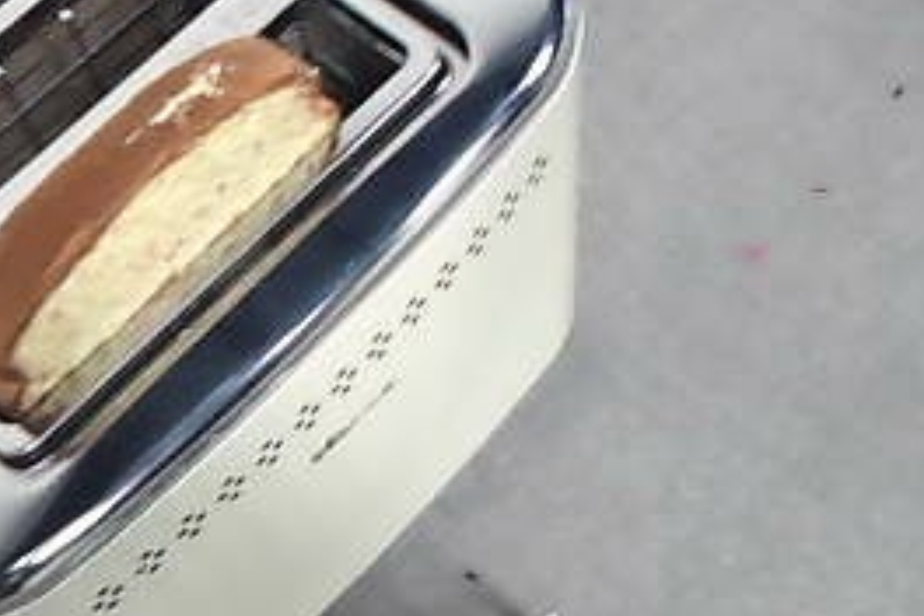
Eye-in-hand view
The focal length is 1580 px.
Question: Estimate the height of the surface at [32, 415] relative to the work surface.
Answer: It's 183 mm up.

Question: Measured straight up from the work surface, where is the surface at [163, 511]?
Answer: It's 164 mm up.

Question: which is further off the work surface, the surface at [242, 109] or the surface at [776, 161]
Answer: The surface at [242, 109] is higher.

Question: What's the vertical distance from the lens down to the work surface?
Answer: The camera is at 511 mm.

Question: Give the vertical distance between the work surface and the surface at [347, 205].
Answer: It's 181 mm up.

